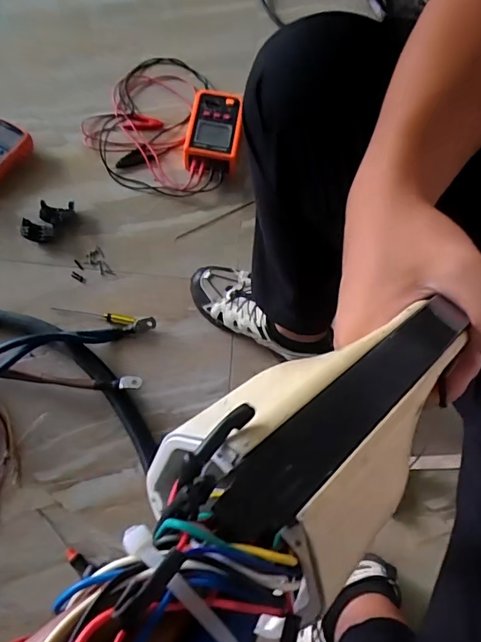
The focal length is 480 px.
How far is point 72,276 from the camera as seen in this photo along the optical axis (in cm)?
85.7

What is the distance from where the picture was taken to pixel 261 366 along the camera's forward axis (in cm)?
81.2

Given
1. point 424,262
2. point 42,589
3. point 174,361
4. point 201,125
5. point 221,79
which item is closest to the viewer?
point 424,262

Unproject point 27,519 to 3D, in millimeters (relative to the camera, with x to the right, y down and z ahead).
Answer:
(-311, 290, 696)

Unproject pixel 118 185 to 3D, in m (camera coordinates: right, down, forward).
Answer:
(-0.241, -0.267, 0.941)

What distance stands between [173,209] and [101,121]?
0.27 m

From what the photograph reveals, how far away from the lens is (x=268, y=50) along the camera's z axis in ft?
1.25

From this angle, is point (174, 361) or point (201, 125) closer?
point (174, 361)

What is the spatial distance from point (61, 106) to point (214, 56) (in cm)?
48.6

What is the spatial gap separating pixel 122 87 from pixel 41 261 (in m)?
0.45

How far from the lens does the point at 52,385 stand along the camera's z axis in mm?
751

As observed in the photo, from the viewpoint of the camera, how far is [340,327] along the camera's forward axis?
0.827ft

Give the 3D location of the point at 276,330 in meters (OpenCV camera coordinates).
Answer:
(0.053, 0.014, 0.706)

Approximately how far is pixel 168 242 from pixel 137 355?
0.23 metres

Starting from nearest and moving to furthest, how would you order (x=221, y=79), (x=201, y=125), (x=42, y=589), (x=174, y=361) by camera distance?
(x=42, y=589) → (x=174, y=361) → (x=201, y=125) → (x=221, y=79)

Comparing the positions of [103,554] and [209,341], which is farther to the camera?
[209,341]

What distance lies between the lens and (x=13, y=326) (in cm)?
79.2

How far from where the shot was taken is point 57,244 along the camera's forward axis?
87.6 centimetres

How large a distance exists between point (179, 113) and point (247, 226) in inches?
12.92

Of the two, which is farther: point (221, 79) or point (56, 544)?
point (221, 79)

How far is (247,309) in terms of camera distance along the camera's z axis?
2.499 feet

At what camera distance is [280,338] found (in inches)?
28.32

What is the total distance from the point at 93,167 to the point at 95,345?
381 mm
